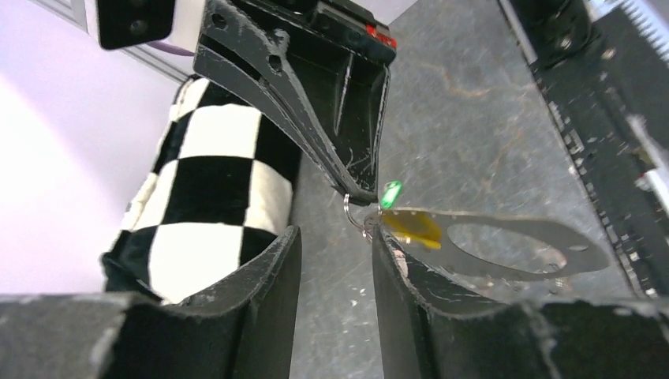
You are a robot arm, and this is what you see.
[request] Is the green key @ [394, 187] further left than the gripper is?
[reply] no
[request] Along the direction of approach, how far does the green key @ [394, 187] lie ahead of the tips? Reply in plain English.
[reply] Moving straight along its axis, the tool tip reaches the level of the green key @ [394, 187] after 28.9 cm.
